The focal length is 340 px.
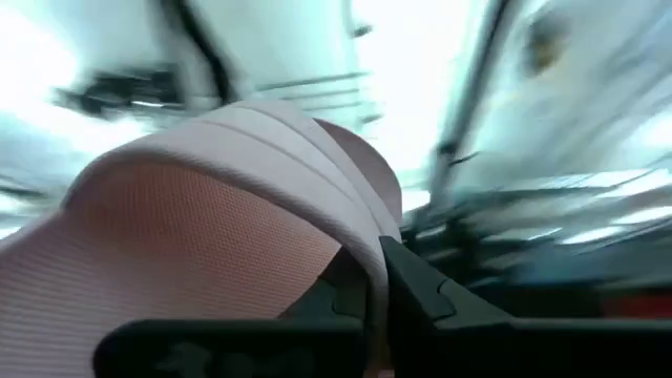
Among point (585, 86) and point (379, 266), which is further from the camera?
point (585, 86)

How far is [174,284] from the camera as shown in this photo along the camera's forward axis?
0.129m

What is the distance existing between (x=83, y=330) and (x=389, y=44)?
2353 mm

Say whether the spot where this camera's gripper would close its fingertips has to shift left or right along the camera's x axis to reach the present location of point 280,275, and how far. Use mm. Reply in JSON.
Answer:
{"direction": "left", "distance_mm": 34}

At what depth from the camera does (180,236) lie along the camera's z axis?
132 mm

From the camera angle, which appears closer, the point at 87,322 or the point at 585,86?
the point at 87,322

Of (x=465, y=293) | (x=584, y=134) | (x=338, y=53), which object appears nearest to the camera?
(x=465, y=293)

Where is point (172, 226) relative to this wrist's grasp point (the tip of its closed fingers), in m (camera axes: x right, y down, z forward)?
(-0.073, -0.005, 0.021)

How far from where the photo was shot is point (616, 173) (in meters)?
3.695

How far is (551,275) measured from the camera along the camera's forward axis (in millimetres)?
4225

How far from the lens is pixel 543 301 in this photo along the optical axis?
3959mm

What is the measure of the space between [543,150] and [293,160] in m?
3.896

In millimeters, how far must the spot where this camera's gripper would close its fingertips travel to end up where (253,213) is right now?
57

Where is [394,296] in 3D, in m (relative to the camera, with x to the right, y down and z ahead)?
(0.013, 0.024, 0.078)

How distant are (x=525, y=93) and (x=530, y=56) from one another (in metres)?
0.528

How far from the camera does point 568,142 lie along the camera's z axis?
127.97 inches

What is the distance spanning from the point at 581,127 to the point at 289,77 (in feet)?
8.654

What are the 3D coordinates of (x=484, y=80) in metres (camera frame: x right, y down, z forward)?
(0.623, -0.465, 1.427)

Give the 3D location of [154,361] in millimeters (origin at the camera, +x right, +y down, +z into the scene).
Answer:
(-19, 18, 36)

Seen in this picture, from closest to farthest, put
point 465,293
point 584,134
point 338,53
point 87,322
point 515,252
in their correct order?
point 465,293, point 87,322, point 338,53, point 584,134, point 515,252

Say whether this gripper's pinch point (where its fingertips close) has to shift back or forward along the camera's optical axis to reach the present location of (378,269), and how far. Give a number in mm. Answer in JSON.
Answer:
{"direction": "back", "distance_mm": 27}

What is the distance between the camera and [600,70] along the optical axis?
8.070 ft

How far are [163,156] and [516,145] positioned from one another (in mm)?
3700

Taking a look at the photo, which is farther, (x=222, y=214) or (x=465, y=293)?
(x=222, y=214)

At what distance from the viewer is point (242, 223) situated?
0.141 metres

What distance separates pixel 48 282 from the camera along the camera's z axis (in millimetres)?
107

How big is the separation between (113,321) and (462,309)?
118mm
